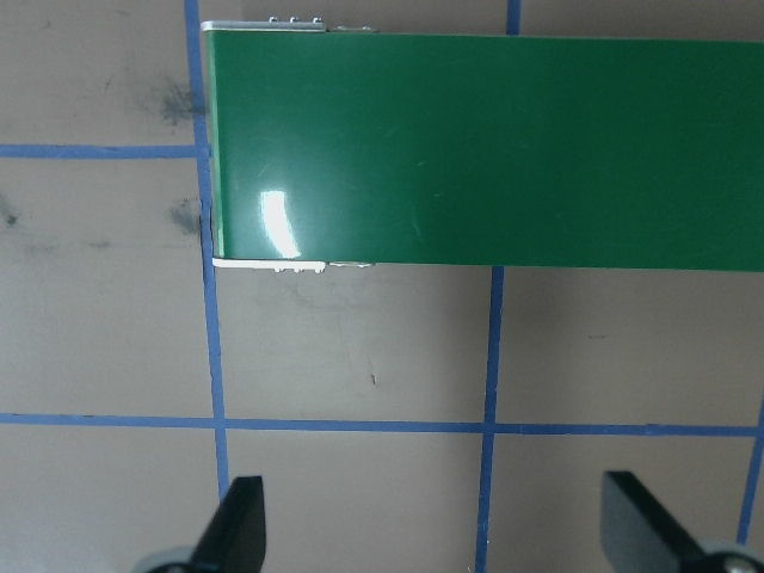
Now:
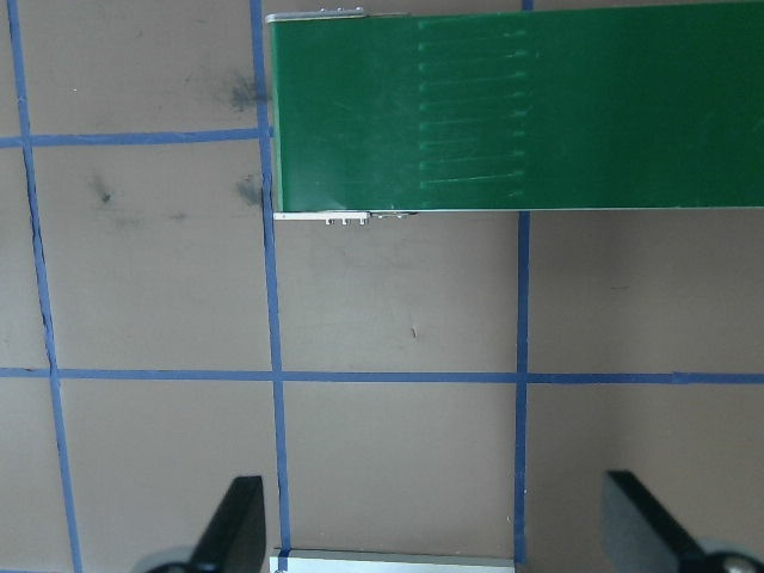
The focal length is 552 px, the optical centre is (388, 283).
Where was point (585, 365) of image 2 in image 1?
[556, 416]
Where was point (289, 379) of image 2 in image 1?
[233, 426]
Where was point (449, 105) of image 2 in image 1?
[421, 143]
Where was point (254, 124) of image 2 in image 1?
[191, 141]
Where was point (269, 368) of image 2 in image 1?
[210, 414]
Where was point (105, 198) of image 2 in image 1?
[11, 221]
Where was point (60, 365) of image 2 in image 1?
out of view
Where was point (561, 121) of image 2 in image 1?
[549, 167]
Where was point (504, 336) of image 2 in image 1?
[472, 384]
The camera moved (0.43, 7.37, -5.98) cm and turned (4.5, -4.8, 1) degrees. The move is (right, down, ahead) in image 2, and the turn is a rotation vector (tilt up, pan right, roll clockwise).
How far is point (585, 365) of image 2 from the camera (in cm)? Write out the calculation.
In image 1: (556, 416)
Lens distortion: small
With the camera's turn undone = (556, 416) rotated by (-4.5, 4.8, -1) degrees = (615, 464)
Disparity in y = 464 - 365 = 99 px
Pixels from centre = 464 - 283 = 181 px
Depth = (focal length * move down - pixels from centre * move ahead) / disparity = (552 * 7.37 - 181 * (-5.98)) / 99 = (4068.24 - (-1082.38)) / 99 = 5150.62 / 99 = 52.0 cm
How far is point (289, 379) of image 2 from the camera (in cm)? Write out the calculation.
In image 1: (233, 426)
Lens distortion: small
With the camera's turn undone = (233, 426) rotated by (-4.5, 4.8, -1) degrees = (282, 472)
Disparity in y = 472 - 379 = 93 px
Pixels from centre = 472 - 283 = 189 px
Depth = (focal length * move down - pixels from centre * move ahead) / disparity = (552 * 7.37 - 189 * (-5.98)) / 93 = (4068.24 - (-1130.22)) / 93 = 5198.46 / 93 = 55.9 cm
